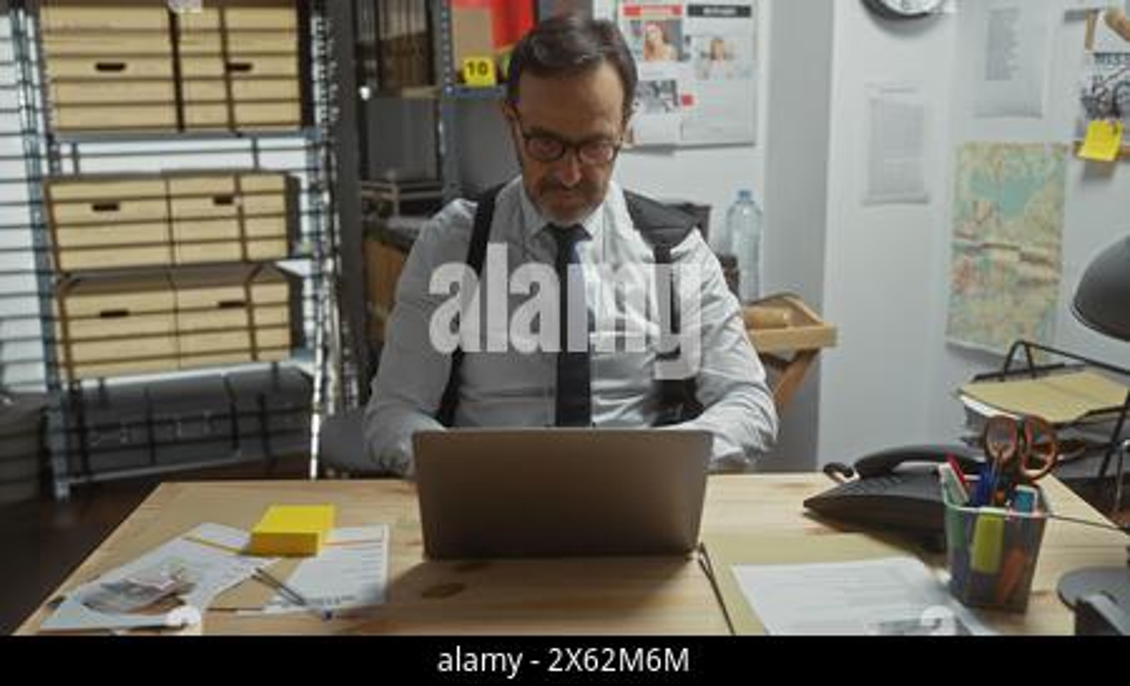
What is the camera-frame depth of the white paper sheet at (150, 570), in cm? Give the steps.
Edge pixels: (39, 631), (244, 531)
Real size across the line of sight ≈ 25.0 cm
Apparent size = √((244 - 39)² + (631 - 531)²) = 228 px
Focal length ≈ 1100 px
Distance = focal length × real size / apparent size = 1100 × 25.0 / 228 = 120.6 cm
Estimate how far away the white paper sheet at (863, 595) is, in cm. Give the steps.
Edge pixels: (731, 569), (993, 634)
Real size across the line of sight ≈ 27.2 cm
Apparent size = √((993 - 731)² + (634 - 569)²) = 270 px
Distance = focal length × real size / apparent size = 1100 × 27.2 / 270 = 110.8 cm
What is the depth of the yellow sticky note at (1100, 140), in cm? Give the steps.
Edge pixels: (1080, 143), (1122, 143)
Real size across the line of sight ≈ 9.4 cm
Apparent size = 1122 - 1080 = 42 px
Distance = focal length × real size / apparent size = 1100 × 9.4 / 42 = 246.2 cm
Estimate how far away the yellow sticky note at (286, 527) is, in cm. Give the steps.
Edge pixels: (250, 529), (332, 529)
Real size across the line of sight ≈ 9.5 cm
Apparent size = 332 - 250 = 82 px
Distance = focal length × real size / apparent size = 1100 × 9.5 / 82 = 127.4 cm
